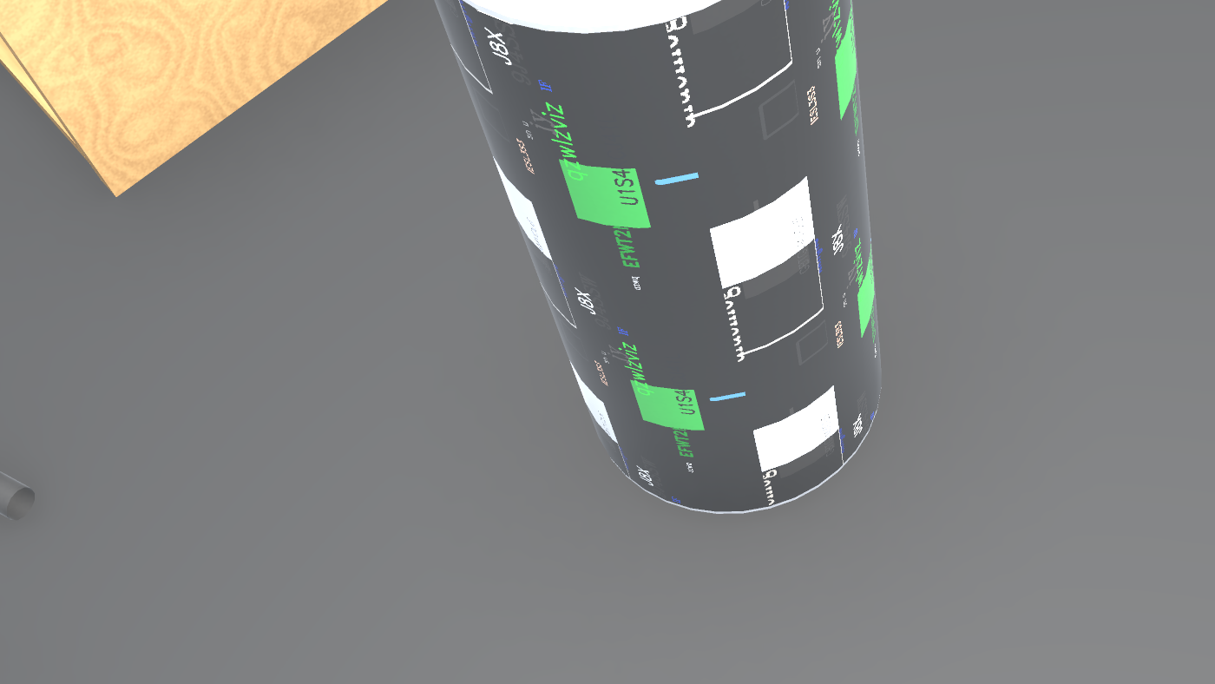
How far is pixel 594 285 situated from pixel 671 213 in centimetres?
2.4

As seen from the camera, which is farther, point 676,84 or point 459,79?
point 459,79

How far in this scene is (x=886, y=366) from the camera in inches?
12.35

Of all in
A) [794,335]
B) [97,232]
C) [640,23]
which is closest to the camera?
[640,23]

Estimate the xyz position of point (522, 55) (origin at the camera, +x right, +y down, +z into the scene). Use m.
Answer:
(-0.010, -0.034, 0.202)

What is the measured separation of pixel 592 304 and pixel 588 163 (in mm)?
37

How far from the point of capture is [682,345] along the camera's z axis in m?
0.25

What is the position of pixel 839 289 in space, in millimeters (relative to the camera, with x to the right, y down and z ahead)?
(35, -8, 258)

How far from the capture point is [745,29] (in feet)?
0.66

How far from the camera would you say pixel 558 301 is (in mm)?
261

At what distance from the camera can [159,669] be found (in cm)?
30.7

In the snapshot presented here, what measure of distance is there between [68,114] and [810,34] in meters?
0.19

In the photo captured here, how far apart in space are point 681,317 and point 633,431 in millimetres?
43

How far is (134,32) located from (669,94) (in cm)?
17.6

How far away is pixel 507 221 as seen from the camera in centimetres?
34.6

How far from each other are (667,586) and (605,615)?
12mm

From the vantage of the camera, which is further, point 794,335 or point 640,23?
point 794,335

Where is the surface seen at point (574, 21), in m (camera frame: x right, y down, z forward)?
(-0.004, -0.036, 0.194)

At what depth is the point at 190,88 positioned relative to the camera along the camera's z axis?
36.3 cm

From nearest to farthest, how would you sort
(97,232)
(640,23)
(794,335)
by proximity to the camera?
1. (640,23)
2. (794,335)
3. (97,232)

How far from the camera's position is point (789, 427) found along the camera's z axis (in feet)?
0.91

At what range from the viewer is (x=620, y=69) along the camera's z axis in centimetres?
20.0

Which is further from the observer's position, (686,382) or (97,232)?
(97,232)
